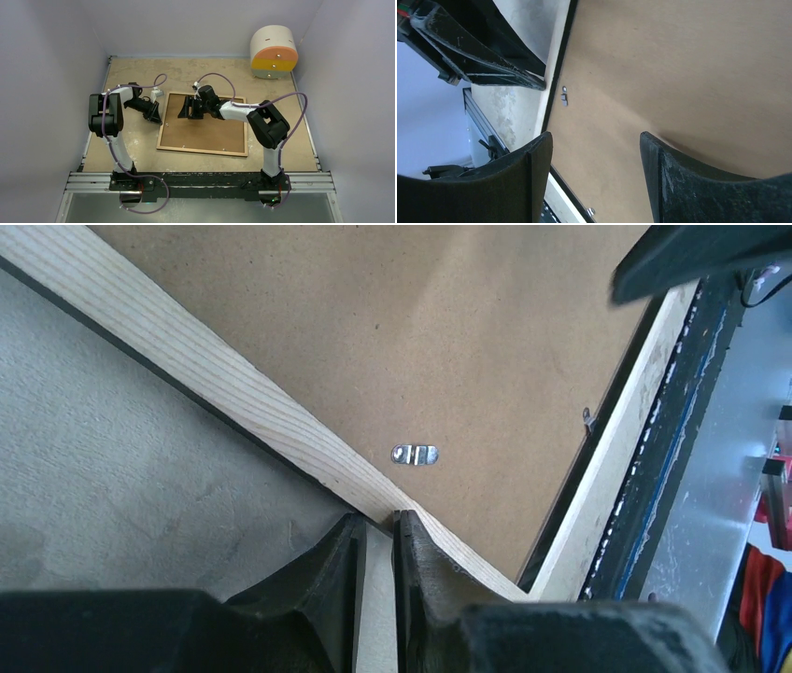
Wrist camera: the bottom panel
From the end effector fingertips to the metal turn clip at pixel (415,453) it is 1.3 in.
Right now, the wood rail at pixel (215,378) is 2.9 in from the gripper tips.
